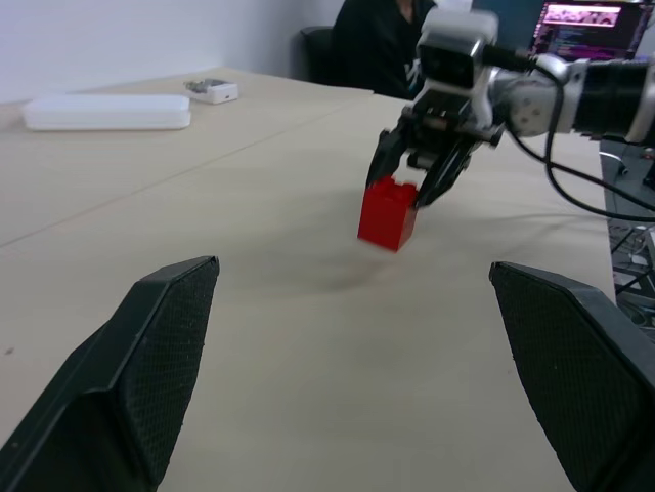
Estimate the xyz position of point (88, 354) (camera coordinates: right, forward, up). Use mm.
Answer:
(-36, 61, -16)

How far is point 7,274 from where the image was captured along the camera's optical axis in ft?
0.903

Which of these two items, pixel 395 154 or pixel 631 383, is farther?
pixel 395 154

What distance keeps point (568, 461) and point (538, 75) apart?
35.7 cm

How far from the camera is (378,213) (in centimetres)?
32.0

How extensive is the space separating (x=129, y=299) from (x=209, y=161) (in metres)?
0.430

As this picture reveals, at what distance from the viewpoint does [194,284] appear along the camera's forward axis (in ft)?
0.280

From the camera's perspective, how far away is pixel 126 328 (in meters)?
0.065

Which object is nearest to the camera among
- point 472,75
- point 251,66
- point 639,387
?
point 639,387

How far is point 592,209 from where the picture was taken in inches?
16.21

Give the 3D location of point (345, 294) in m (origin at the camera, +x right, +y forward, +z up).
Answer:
(0.012, 0.276, -0.032)

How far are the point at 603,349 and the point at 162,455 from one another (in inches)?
2.97

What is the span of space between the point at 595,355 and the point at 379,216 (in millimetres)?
259

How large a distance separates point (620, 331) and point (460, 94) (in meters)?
0.287

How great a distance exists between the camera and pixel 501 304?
0.324 ft

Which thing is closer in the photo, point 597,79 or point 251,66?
point 597,79

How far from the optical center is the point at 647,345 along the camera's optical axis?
0.062m

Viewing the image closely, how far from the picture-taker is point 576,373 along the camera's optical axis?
0.069 m

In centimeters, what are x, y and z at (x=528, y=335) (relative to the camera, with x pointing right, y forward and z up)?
(4.2, 8.4, -1.9)

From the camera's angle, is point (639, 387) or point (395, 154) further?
point (395, 154)

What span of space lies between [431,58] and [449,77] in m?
0.022

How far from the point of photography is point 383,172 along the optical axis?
326 mm

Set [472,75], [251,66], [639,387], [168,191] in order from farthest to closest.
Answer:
[251,66]
[168,191]
[472,75]
[639,387]
